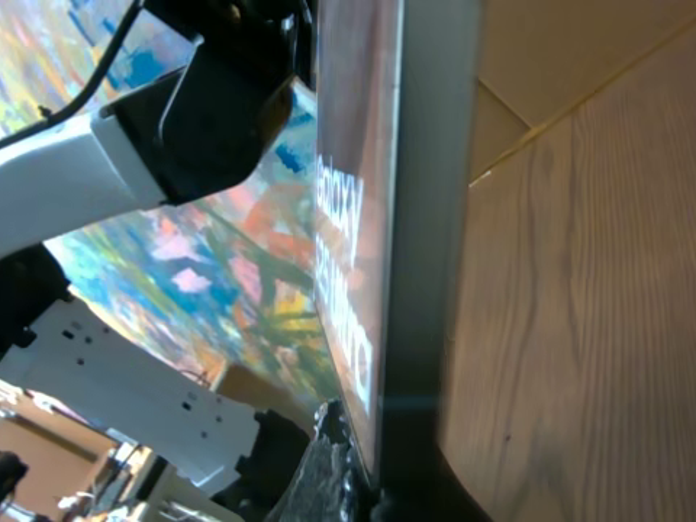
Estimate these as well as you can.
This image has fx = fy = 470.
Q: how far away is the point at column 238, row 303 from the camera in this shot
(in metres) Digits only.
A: 1.409
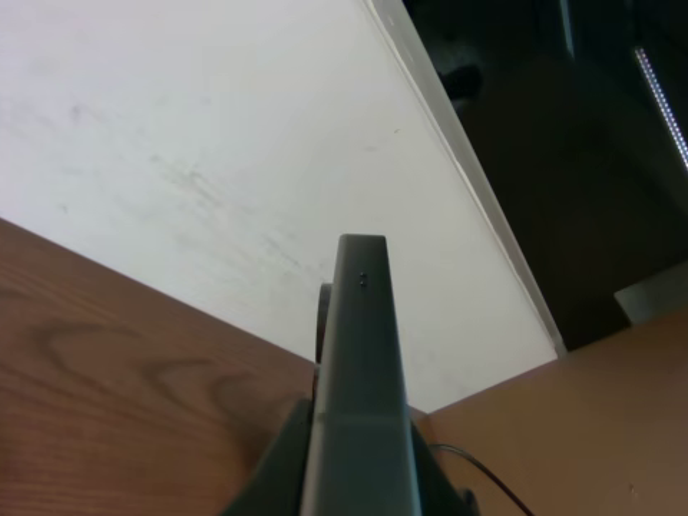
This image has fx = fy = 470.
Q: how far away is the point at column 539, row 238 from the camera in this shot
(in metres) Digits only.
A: 0.736
